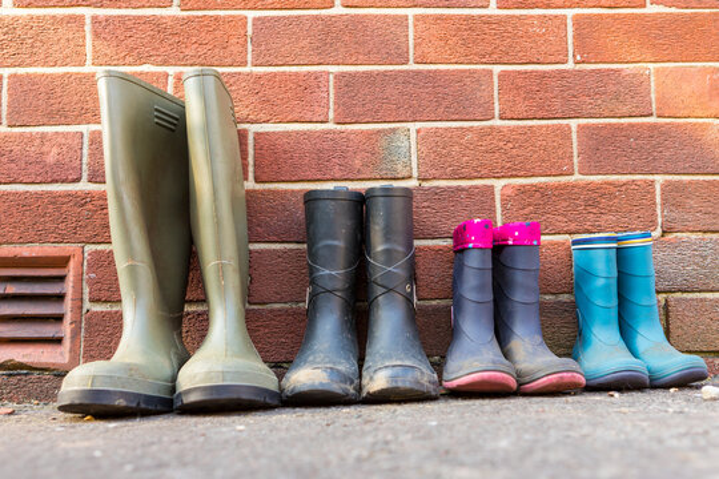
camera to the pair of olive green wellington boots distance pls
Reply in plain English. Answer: Estimated at 1.17 m.
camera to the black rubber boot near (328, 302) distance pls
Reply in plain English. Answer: Estimated at 1.17 m.
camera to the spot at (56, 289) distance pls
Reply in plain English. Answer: Estimated at 1.24 m.
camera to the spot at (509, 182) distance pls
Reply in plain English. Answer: Estimated at 1.28 m.
